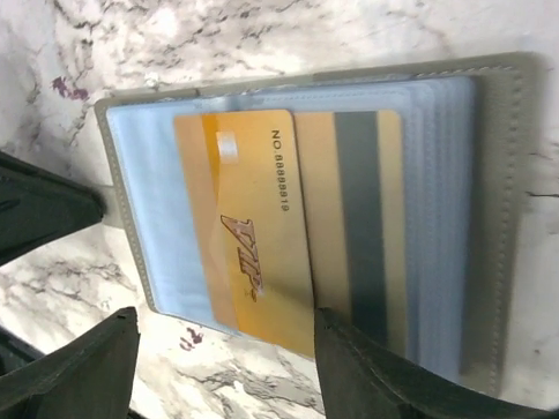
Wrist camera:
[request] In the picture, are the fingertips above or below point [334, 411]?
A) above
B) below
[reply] A) above
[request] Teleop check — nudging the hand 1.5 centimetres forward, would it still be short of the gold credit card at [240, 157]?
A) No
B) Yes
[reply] B) Yes
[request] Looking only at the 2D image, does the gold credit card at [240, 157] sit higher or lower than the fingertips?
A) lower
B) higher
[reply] B) higher
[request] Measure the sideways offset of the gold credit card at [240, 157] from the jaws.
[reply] Right by 0.5 centimetres.
